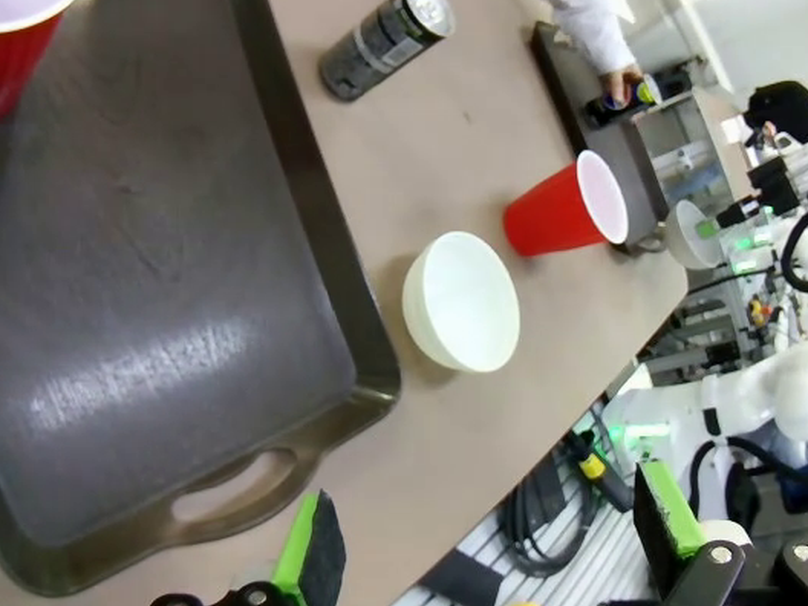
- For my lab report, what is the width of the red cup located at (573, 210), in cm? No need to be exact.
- Around 8 centimetres across.
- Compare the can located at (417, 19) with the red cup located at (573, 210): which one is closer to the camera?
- The can is closer to the camera.
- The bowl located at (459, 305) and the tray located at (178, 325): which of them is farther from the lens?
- The bowl is the more distant one.
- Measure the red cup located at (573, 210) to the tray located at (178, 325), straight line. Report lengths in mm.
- Looks like 368 millimetres.
